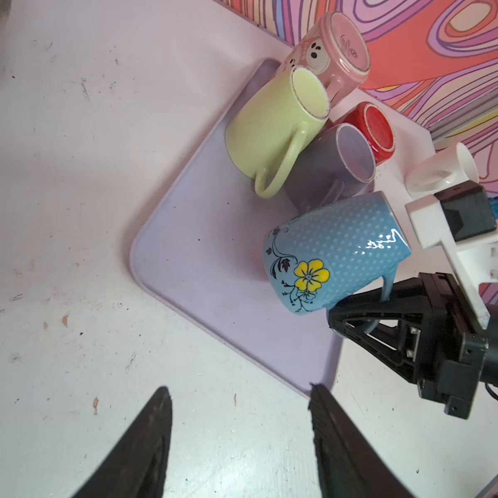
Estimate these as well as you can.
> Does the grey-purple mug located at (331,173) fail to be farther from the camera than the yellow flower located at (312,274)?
no
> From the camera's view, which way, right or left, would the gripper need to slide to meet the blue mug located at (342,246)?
right
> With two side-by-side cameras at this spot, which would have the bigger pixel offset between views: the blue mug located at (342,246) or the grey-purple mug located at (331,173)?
the blue mug
